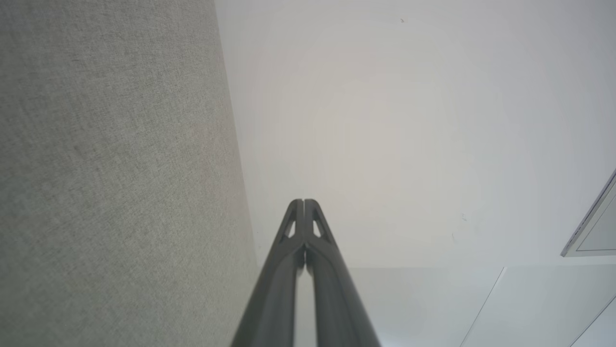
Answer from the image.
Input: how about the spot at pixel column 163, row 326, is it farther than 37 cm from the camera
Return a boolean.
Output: false
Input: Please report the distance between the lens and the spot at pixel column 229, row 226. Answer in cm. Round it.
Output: approximately 36 cm
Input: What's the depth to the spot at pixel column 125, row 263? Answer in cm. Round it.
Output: approximately 17 cm
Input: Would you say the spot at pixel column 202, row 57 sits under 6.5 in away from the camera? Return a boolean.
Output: false
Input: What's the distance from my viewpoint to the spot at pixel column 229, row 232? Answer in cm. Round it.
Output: approximately 36 cm
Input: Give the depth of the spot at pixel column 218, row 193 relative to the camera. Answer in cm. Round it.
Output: approximately 33 cm
